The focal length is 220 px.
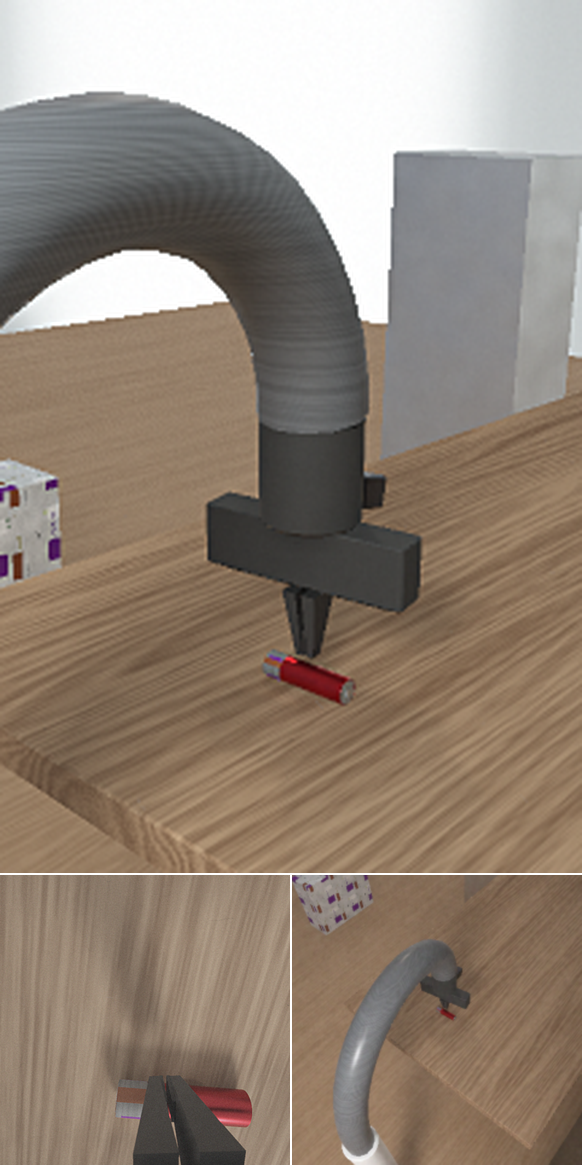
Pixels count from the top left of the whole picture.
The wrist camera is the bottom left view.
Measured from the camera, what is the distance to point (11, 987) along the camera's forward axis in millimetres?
106

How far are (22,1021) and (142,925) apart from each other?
7.5 centimetres

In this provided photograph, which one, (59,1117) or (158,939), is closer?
(158,939)

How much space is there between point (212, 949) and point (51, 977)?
0.077 metres

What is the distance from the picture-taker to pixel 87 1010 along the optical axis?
0.357ft

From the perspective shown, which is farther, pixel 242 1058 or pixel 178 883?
pixel 242 1058

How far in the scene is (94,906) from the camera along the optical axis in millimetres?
97

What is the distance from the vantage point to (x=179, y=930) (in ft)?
0.329

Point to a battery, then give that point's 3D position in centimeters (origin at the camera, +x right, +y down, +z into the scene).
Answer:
[216,1098], at (3.4, 3.8, 10.5)

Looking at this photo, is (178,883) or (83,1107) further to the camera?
(83,1107)

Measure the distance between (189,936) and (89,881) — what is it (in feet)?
0.163

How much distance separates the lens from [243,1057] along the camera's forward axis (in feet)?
0.381

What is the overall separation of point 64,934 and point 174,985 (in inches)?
2.21

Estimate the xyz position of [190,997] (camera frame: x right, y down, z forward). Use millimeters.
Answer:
(22, -11, 108)

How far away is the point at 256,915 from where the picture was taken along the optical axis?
0.099 meters

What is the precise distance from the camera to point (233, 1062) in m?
0.117

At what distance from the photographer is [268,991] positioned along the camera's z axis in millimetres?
108

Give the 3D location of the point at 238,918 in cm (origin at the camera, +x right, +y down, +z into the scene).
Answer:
(4.2, -4.6, 10.0)
